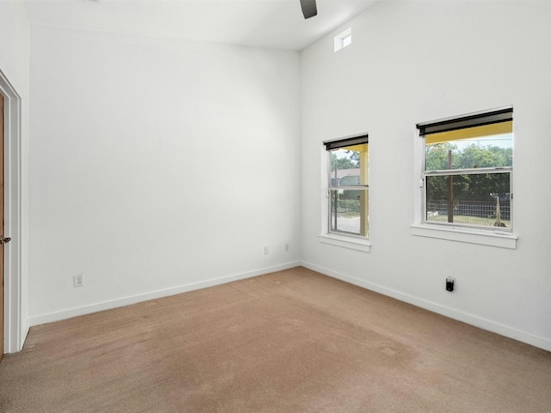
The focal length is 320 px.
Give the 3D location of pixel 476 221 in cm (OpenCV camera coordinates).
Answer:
(191, 15, 303)

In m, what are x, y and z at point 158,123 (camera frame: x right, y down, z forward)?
(-1.38, -0.98, 3.85)

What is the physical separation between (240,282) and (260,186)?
4.55 feet

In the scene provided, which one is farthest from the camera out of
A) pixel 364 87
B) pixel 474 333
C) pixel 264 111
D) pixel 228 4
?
pixel 264 111

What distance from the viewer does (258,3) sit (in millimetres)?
3358

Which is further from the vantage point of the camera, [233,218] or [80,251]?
[233,218]

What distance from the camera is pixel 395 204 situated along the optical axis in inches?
143

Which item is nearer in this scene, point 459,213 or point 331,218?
point 459,213

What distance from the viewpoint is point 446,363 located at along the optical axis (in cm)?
233

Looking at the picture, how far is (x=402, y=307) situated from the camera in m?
3.41

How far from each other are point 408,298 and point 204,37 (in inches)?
153

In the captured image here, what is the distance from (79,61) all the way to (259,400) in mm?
3590

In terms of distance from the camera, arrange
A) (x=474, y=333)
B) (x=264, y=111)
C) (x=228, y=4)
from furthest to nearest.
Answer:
1. (x=264, y=111)
2. (x=228, y=4)
3. (x=474, y=333)

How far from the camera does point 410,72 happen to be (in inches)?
133

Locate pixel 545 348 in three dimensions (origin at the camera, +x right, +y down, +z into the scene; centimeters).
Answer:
(211, 111, 247)

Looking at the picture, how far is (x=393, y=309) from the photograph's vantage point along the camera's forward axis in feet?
11.0

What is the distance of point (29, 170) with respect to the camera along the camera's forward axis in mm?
3144

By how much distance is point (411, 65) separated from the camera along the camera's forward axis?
3374 millimetres

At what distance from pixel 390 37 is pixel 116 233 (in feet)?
12.3

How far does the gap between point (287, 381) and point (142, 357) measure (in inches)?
46.2

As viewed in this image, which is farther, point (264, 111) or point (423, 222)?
point (264, 111)

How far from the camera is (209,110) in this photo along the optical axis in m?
4.21

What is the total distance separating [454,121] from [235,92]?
8.95 ft
